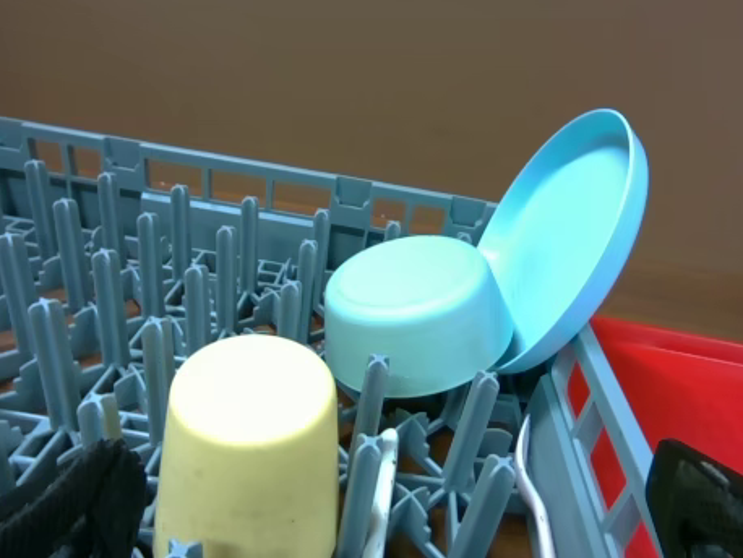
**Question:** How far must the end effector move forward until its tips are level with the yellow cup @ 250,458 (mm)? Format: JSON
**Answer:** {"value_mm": 52}

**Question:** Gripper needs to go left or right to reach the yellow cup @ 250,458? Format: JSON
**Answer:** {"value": "left"}

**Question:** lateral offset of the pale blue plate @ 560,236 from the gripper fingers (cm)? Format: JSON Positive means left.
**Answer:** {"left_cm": -10.9}

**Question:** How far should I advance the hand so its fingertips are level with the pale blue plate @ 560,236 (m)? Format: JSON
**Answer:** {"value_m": 0.259}

